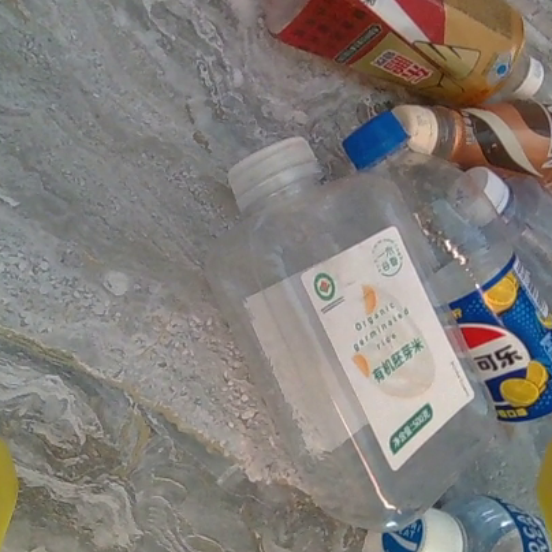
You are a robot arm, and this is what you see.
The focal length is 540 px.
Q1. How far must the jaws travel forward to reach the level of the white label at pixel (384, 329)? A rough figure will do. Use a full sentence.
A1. Projected onto the approach axis, the distance from the fingertips to the white label at pixel (384, 329) comes to 13 centimeters.

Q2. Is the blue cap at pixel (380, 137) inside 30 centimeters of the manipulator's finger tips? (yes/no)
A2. yes

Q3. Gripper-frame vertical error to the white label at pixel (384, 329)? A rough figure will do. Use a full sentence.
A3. In the tool frame, the vertical correction needed to align with the white label at pixel (384, 329) is 5 centimeters down.

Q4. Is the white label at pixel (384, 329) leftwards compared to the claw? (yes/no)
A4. no

